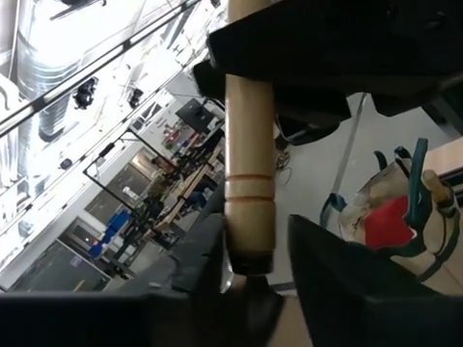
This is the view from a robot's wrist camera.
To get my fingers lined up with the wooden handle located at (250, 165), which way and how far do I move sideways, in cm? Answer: The lateral move that lines the hand up with the wooden handle located at (250, 165) is 0.5 cm to the left.
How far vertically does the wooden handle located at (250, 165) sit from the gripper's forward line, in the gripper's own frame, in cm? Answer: In the gripper frame, the vertical correction needed to align with the wooden handle located at (250, 165) is 2.5 cm up.
